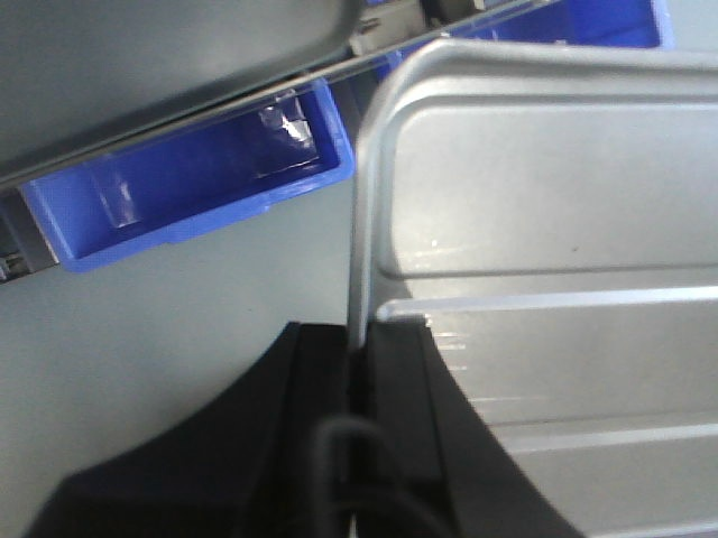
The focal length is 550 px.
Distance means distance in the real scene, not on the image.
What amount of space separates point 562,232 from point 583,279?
0.02 meters

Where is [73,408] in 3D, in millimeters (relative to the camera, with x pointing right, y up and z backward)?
(-469, -285, -959)

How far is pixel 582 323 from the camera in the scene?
0.17 meters

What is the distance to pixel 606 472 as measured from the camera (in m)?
0.20

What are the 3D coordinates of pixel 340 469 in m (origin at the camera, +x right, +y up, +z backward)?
(-0.001, -0.032, -0.080)

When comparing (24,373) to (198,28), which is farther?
(24,373)

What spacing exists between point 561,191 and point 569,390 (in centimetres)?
6.8

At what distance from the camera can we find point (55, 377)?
957 mm

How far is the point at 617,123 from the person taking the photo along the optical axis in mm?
151

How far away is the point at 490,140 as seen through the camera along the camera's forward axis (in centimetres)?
14.5

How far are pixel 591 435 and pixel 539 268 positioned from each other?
6.6 cm

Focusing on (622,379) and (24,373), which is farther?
(24,373)

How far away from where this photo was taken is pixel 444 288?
5.94 inches

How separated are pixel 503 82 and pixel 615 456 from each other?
0.464 feet

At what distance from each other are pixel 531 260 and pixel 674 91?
58 millimetres

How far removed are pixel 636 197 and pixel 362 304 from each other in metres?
0.10

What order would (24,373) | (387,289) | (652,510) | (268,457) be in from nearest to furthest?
(268,457), (387,289), (652,510), (24,373)

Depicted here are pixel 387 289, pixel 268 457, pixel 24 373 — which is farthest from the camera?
pixel 24 373

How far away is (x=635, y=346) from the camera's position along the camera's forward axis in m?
0.18

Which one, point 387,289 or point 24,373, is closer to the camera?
point 387,289

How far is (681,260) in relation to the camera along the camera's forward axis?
16.8 centimetres

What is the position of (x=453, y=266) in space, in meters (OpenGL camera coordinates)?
(0.029, -0.006, -0.152)

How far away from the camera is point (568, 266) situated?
161mm
